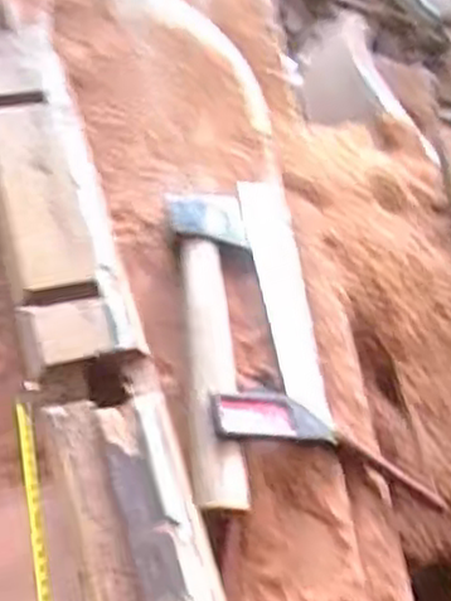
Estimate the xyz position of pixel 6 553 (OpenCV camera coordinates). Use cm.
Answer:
(-17.0, 19.7, 66.0)

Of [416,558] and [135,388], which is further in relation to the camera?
[416,558]

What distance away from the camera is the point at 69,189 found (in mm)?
875

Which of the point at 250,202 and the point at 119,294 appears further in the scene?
the point at 250,202

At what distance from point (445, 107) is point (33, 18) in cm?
99.5

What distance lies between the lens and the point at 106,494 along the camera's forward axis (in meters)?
0.716

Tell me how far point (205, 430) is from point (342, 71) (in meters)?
1.321

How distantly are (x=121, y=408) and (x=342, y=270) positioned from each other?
0.314 metres

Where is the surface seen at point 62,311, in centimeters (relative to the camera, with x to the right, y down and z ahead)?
(-15.6, 1.1, 80.0)

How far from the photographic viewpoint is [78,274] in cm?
81.8

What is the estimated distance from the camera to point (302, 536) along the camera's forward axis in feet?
2.528

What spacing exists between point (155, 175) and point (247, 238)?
0.453ft

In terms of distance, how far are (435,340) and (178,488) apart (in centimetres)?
38.0

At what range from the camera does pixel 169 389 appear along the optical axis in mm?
787

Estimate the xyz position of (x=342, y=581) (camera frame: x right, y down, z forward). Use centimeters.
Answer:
(10.1, 24.4, 75.9)

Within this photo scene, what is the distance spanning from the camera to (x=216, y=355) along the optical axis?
820mm

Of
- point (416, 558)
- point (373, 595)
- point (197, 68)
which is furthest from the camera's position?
point (197, 68)

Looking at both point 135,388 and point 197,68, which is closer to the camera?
point 135,388

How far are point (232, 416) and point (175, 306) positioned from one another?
131mm

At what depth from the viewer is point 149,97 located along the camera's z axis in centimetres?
101.6

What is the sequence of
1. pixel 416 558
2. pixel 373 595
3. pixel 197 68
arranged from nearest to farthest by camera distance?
pixel 373 595 → pixel 416 558 → pixel 197 68

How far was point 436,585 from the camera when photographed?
886 mm

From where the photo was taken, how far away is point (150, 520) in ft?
2.294
